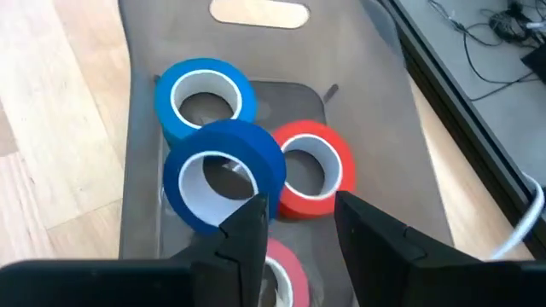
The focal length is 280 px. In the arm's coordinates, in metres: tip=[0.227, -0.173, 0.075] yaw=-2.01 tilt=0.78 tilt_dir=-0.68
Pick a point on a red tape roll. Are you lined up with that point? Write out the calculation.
Red tape roll: at (281, 260)
Going straight down, the gripper lands at: (262, 228)
Offset right in the picture ~ 0.007 m
Offset up in the picture ~ -0.021 m
Picture right, in the arm's axes = (cos(yaw), sin(yaw)) = (cos(-2.01), sin(-2.01)) = (-0.425, -0.905)
Picture up, in the arm's axes = (-sin(yaw), cos(yaw)) = (0.905, -0.425)
Move = offset right * picture right + offset up * picture up = 0.007 * (-0.425, -0.905) + (-0.021) * (0.905, -0.425) = (-0.022, 0.003) m
Goal = tip + move = (0.227, -0.173) + (-0.022, 0.003) = (0.205, -0.170) m
Distance to move = sqrt((-0.022)**2 + 0.003**2) = 0.022 m
Lined up (within 0.02 m)? 0.022 >= 0.02, so no
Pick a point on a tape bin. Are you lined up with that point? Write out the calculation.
Tape bin: at (322, 67)
Going straight down, the gripper lands at: (262, 228)
Offset right in the picture ~ 0.049 m
Offset up in the picture ~ 0.133 m
Picture right, in the arm's axes = (cos(yaw), sin(yaw)) = (cos(-2.01), sin(-2.01)) = (-0.425, -0.905)
Picture up, in the arm's axes = (-sin(yaw), cos(yaw)) = (0.905, -0.425)
Move = offset right * picture right + offset up * picture up = 0.049 * (-0.425, -0.905) + 0.133 * (0.905, -0.425) = (0.100, -0.101) m
Goal = tip + move = (0.227, -0.173) + (0.100, -0.101) = (0.327, -0.274) m
Distance to move = sqrt(0.100**2 + (-0.101)**2) = 0.142 m
Lined up (within 0.02 m)? 0.142 >= 0.02, so no
